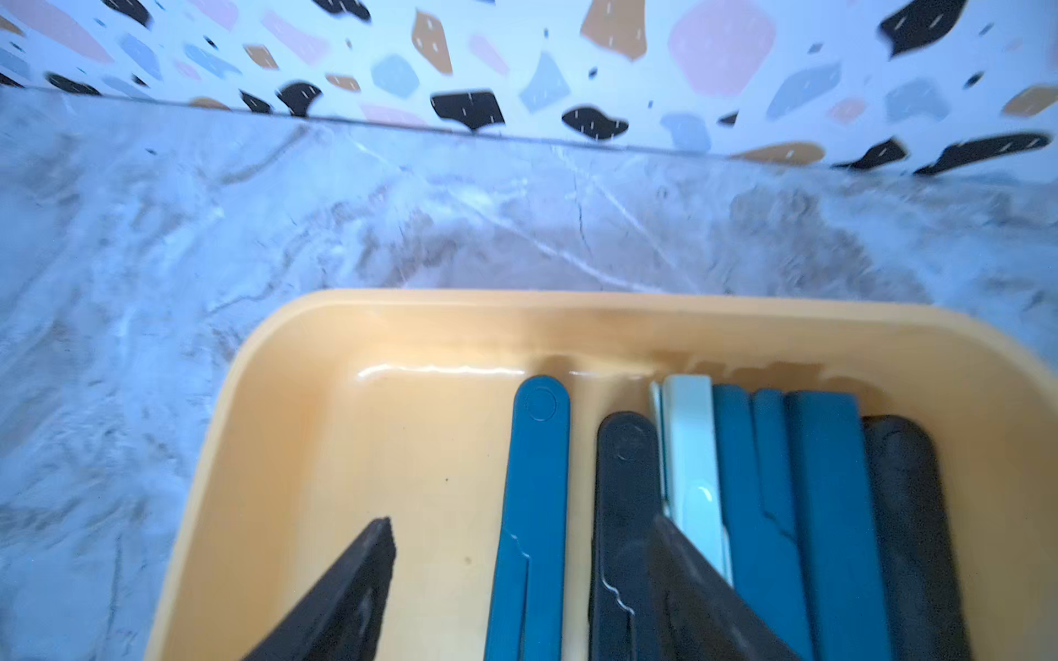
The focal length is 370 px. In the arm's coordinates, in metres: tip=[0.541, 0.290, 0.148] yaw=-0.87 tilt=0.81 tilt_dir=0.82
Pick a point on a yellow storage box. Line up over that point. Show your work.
Yellow storage box: at (400, 435)
Where the gripper would land: (547, 506)
Offset right in the image ≈ -0.090 m
Offset up in the image ≈ 0.034 m
Image right, in the arm's axes = (cos(yaw), sin(yaw)) = (cos(-0.87), sin(-0.87)) = (0.645, -0.764)
Image up, in the arm's axes = (-sin(yaw), cos(yaw)) = (0.764, 0.645)
Move = offset right · image right + offset up · image up = -0.090 · (0.645, -0.764) + 0.034 · (0.764, 0.645) = (-0.032, 0.091) m
Target = tip + move = (0.541, 0.290) + (-0.032, 0.091) = (0.509, 0.381) m
Distance to move = √((-0.032)² + 0.091²) = 0.096 m
Lined up to begin with (within 0.02 m)? 0.096 ≥ 0.02, so no
